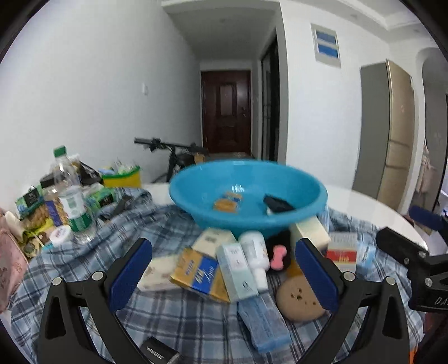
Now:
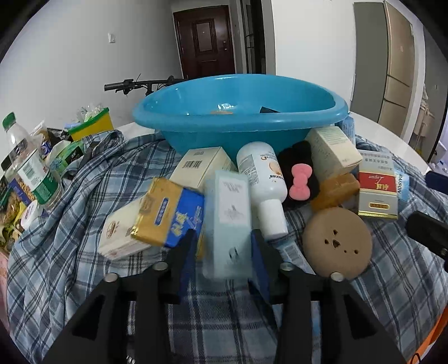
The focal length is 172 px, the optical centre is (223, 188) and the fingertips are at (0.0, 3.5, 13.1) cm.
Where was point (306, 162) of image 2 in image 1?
[285, 245]
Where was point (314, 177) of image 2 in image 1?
[288, 255]
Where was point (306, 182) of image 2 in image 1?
[282, 259]
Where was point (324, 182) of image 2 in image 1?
[294, 259]
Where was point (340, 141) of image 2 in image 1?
[313, 229]
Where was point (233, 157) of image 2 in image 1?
[237, 237]
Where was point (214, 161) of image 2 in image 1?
[224, 241]
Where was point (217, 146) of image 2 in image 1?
[227, 229]
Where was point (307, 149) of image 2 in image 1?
[287, 236]
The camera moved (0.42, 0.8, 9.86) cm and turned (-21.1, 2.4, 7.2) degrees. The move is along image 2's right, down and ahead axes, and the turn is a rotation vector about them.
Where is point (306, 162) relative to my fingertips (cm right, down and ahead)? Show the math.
Same point in image 1: (285, 245)
Lens distortion: small
With the camera's turn undone = (285, 245) rotated by (21.1, -2.4, -7.2) degrees = (277, 172)
Parallax in x = 277 − 306 = -29 px
Pixels from centre = 277 − 223 = 54 px
Depth = (focal length × move right − pixels from centre × move ahead) ÷ parallax = (172 × 0.42 − 54 × 9.86) ÷ (-29) = (72.24 − 532.44) ÷ (-29) = -460.2 ÷ (-29) = 15.9 cm
Right of the camera ≈ 8.4 cm
Down from the camera ≈ -2.6 cm
From the fingertips = (right, down, depth) − fingertips = (8.4, -2.6, 15.9) − (0.0, 3.5, 13.1) = (8.4, -6.1, 2.8) cm
If I closed now, would that point be between the fingertips? no
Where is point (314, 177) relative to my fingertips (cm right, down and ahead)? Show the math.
Same point in image 1: (288, 255)
Lens distortion: noticeable, but triangulation still works here
With the camera's turn undone = (288, 255) rotated by (21.1, -2.4, -7.2) degrees = (280, 181)
Parallax in x = 280 − 314 = -34 px
Pixels from centre = 280 − 223 = 57 px
Depth = (focal length × move right − pixels from centre × move ahead) ÷ parallax = (172 × 0.42 − 57 × 9.86) ÷ (-34) = (72.24 − 562.02) ÷ (-34) = -489.78 ÷ (-34) = 14.4 cm
Right of the camera ≈ 8.4 cm
Down from the camera ≈ -1.1 cm
From the fingertips = (right, down, depth) − fingertips = (8.4, -1.1, 14.4) − (0.0, 3.5, 13.1) = (8.4, -4.6, 1.3) cm
If I closed now, would that point be between the fingertips? no
